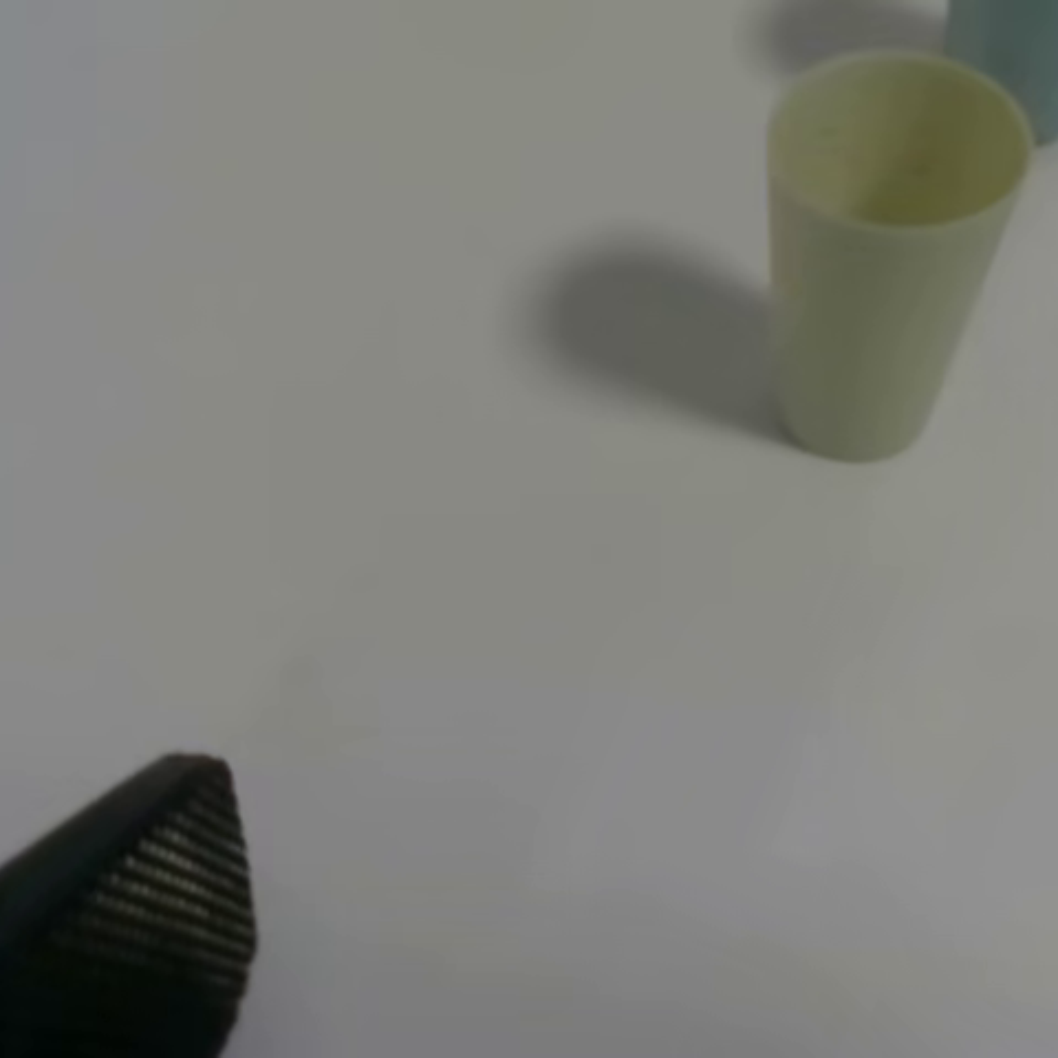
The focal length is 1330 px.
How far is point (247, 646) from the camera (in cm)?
33.1
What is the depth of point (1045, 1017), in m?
0.278
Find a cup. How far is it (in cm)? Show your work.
Position in the image: (898, 153)
Edge pixels: (789, 430), (933, 56)
Size in the image = sqrt((933 - 789)^2 + (430 - 56)^2) = 401 px
Physical size: about 10.6 cm
Depth = focal length * physical size / size in the image = 1330 * 10.6 / 401 = 35.2 cm
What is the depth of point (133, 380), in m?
0.387
